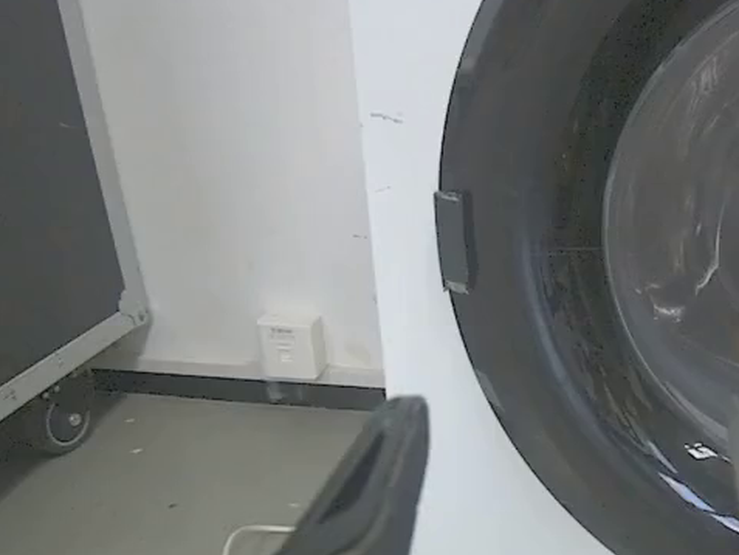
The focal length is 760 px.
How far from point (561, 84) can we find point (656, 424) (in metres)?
0.227

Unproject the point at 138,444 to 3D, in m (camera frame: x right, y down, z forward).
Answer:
(-0.343, 0.260, 1.273)

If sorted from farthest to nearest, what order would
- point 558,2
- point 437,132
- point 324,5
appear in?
point 324,5 > point 437,132 > point 558,2

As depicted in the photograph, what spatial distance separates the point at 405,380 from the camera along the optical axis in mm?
554

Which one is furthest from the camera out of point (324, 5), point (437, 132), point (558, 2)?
point (324, 5)

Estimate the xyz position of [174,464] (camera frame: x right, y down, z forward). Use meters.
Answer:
(-0.279, 0.278, 1.202)

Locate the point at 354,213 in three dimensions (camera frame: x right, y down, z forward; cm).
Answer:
(-1.8, -9.0, 116.4)

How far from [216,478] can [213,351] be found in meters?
0.263

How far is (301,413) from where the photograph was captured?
51.09 inches

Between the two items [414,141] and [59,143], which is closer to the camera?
[414,141]

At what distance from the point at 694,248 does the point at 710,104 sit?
0.094m

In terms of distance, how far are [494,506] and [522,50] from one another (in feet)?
1.088

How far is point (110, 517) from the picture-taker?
109.5 centimetres

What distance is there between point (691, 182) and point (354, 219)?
2.422ft

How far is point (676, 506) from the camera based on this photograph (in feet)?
1.545

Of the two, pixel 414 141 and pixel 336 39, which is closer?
pixel 414 141

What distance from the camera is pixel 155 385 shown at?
55.78 inches

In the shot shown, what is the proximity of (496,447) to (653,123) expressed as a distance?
0.255 m

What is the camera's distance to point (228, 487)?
112.2cm

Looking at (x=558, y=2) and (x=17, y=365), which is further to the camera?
(x=17, y=365)

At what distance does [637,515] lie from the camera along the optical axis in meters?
0.483

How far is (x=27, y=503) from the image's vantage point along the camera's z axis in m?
1.158

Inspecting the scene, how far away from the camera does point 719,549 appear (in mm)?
462
